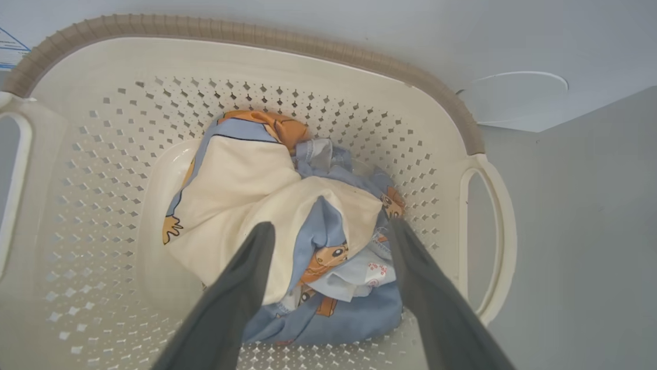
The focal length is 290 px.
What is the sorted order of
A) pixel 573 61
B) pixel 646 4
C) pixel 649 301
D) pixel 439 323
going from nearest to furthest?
pixel 439 323 → pixel 646 4 → pixel 573 61 → pixel 649 301

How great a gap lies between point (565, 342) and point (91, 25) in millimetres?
527

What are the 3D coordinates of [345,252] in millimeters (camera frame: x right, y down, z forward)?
(12, 44, 189)

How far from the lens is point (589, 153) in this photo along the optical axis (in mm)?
369

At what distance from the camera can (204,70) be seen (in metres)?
0.195

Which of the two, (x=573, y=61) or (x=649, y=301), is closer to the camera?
(x=573, y=61)

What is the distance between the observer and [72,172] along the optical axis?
187 mm

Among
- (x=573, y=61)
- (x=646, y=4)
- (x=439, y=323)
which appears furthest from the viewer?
(x=573, y=61)

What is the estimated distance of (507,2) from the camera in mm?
146

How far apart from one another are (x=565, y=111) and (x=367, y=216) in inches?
9.62

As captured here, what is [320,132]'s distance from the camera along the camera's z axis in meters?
0.265

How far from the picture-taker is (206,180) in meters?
0.223

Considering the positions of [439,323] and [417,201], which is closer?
[439,323]

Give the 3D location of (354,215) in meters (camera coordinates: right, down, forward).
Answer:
(0.018, 0.021, 0.196)

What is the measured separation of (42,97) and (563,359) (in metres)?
0.532

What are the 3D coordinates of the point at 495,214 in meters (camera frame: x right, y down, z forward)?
(0.103, 0.018, 0.171)

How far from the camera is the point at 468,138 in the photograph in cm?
18.5

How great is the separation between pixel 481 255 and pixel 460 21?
5.84 inches

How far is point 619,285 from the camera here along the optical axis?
0.348 m

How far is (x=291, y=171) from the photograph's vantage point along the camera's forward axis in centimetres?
21.0

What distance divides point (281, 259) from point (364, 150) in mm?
141

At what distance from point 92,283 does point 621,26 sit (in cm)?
38.5

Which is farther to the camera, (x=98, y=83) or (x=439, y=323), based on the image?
(x=98, y=83)
